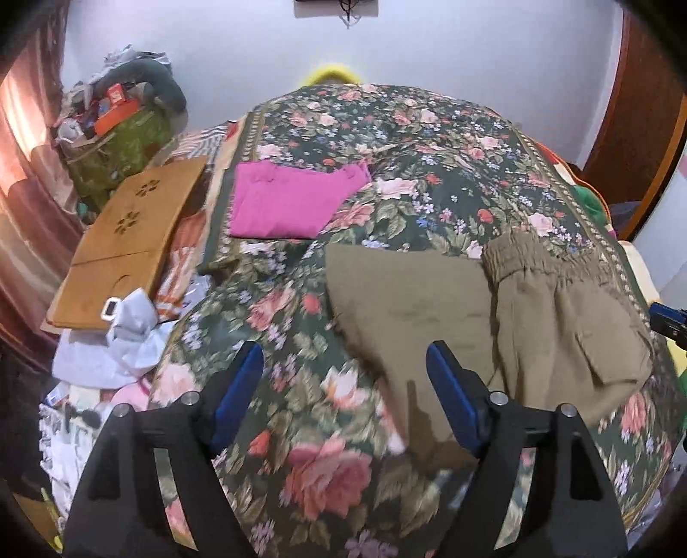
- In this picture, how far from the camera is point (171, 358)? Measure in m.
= 0.237
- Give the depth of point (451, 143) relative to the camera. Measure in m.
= 0.488
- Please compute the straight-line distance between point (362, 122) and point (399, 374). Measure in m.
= 0.600
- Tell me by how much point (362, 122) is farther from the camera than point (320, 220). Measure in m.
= 0.162
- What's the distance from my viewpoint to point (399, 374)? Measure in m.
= 0.157
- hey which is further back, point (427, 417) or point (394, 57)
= point (394, 57)
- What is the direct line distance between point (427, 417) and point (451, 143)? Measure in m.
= 0.544
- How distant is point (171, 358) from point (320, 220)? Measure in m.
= 0.290
